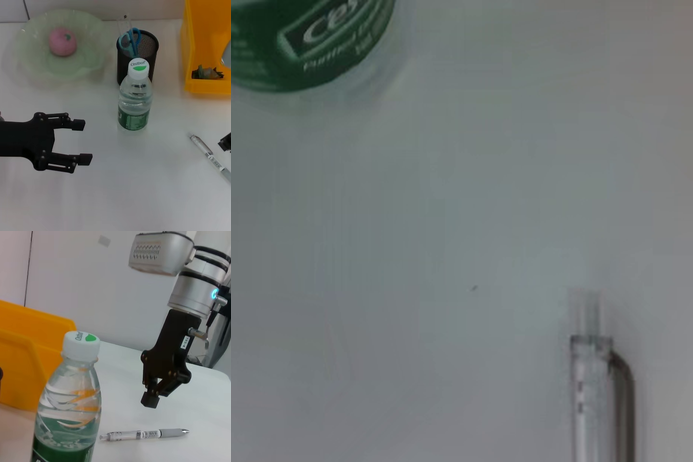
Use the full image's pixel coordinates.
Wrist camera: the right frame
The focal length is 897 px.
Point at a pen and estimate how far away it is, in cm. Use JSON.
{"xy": [601, 432], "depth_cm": 23.5}
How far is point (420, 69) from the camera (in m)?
0.264
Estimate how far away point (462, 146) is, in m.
0.258
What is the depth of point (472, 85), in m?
0.262
